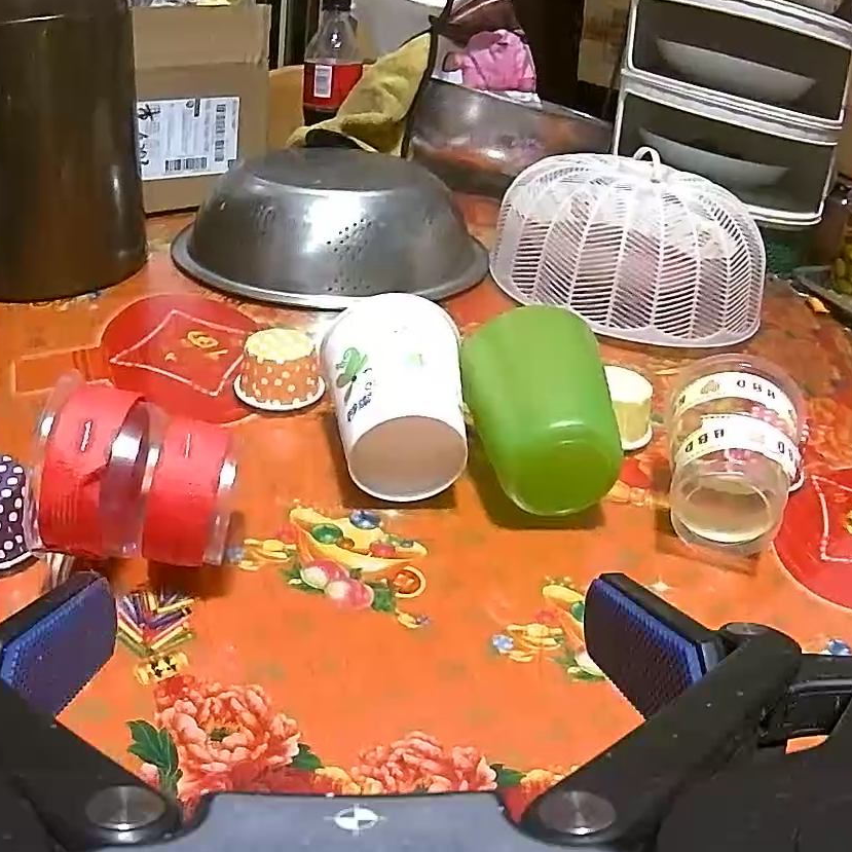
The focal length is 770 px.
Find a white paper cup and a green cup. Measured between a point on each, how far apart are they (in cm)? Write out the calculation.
White paper cup: pixel (391, 370), depth ≈ 32.7 cm
Green cup: pixel (533, 375), depth ≈ 32.8 cm
Gap in the image plane ≈ 6.3 cm
Depth gap = 32.8 - 32.7 = 0.1 cm
Total distance = sqrt(gap in the image plane^2 + depth gap^2) = sqrt(6.3^2 + 0.1^2) = 6.3 cm
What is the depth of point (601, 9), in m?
1.233
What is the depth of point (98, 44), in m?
0.465
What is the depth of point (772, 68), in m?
0.572
